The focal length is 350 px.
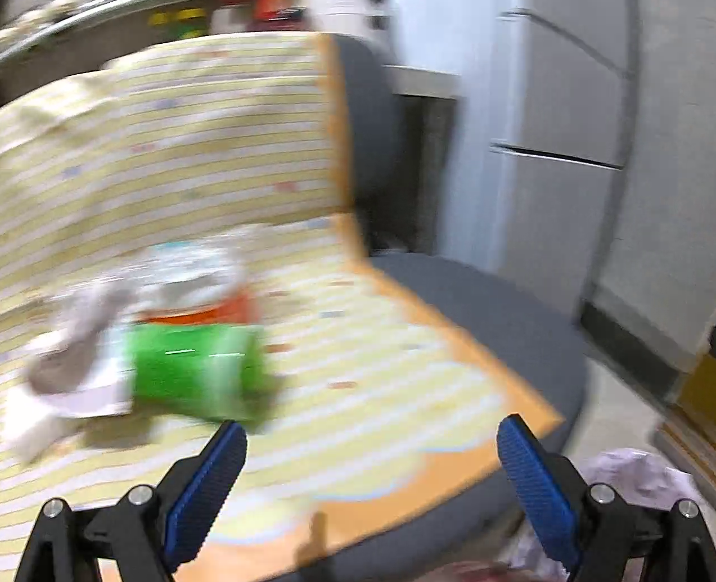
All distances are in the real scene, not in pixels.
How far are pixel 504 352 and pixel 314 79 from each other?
1.345 ft

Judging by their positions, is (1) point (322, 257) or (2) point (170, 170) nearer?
(2) point (170, 170)

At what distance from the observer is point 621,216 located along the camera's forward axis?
0.82 metres

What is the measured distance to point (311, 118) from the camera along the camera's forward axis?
41.5 cm

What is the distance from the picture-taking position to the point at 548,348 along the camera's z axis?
297 mm

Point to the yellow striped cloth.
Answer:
(372, 392)

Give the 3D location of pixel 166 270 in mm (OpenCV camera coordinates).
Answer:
(-162, -22, 263)

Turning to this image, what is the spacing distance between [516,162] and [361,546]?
597mm

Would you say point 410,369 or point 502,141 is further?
point 502,141

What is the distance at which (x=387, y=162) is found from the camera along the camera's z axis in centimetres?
48.5

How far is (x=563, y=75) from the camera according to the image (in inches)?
18.92

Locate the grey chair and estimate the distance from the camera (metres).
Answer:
[512, 317], 0.341 metres

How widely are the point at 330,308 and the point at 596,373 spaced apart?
37.89 inches

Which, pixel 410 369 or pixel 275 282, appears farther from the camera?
pixel 275 282

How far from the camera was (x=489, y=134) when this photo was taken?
56.5 cm

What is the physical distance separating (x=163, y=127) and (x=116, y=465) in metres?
0.35

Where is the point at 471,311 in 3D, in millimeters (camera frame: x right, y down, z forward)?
(120, 20, 353)

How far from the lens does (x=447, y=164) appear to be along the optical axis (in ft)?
2.27

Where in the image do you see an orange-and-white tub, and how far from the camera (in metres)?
(203, 302), 0.269 metres

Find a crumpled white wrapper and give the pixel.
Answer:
(69, 357)

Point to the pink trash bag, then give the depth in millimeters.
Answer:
(640, 476), 343 millimeters

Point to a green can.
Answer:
(198, 372)

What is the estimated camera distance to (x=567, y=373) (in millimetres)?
267
